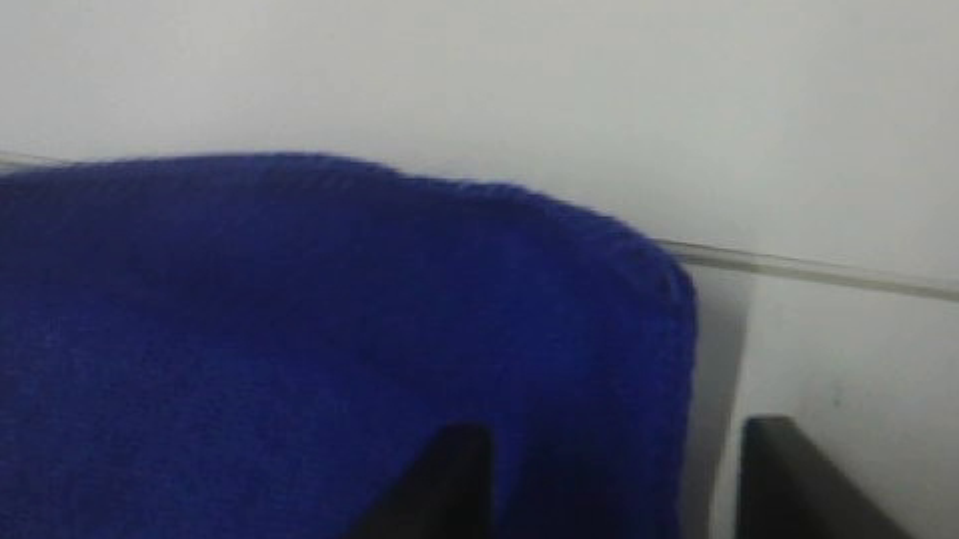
Operator: can u tell if the towel located at x=269, y=391 is left or right of gripper
Robot: left
Operator: Distance the end effector must still advance to come level with the towel located at x=269, y=391? Measure in centimeters.
Robot: 3.7 centimetres
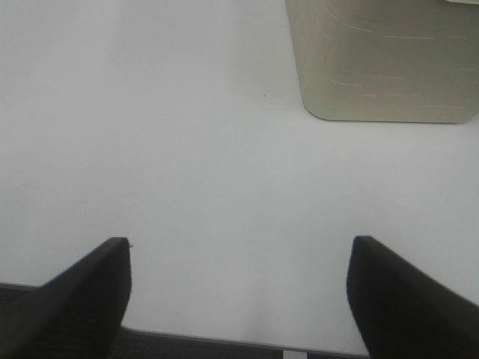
Operator: can u tell if the bin located at x=382, y=67 is left or right of gripper
Robot: right
Operator: Distance the end effector must still advance to come level with the bin located at x=382, y=67? Measure in centimeters.
Robot: 27.3 centimetres
